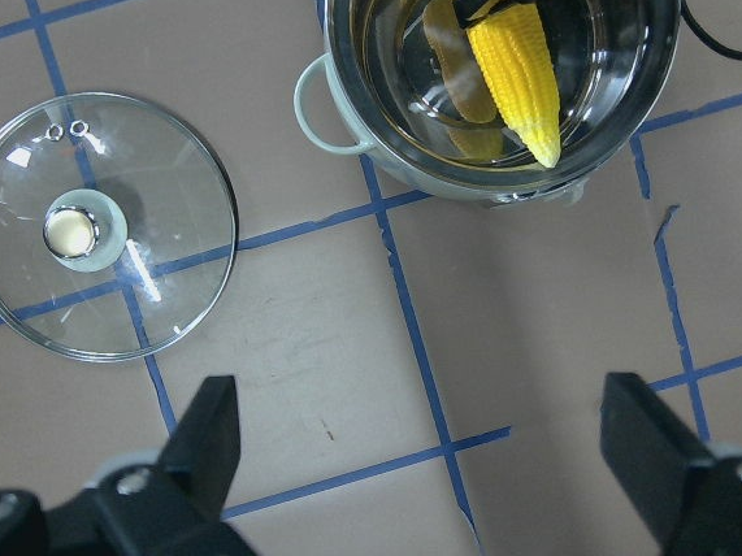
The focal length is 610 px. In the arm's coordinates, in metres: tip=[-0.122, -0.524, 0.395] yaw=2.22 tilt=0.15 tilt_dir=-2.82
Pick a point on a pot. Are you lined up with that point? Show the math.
Pot: pixel (612, 35)
Spot straight below the gripper: (378, 254)
Error right in the picture ≈ 0.177 m
Error up in the picture ≈ 0.170 m
Picture right, in the arm's axes = (cos(yaw), sin(yaw)) = (cos(2.22), sin(2.22)) = (-0.605, 0.797)
Picture up, in the arm's axes = (-sin(yaw), cos(yaw)) = (-0.797, -0.605)
Move = error right · picture right + error up · picture up = 0.177 · (-0.605, 0.797) + 0.170 · (-0.797, -0.605) = (-0.243, 0.038) m
Goal = tip + move = (-0.122, -0.524) + (-0.243, 0.038) = (-0.365, -0.486) m
Length of the move = √((-0.243)² + 0.038²) = 0.246 m
Lined up (within 0.02 m)? 0.246 ≥ 0.02, so no
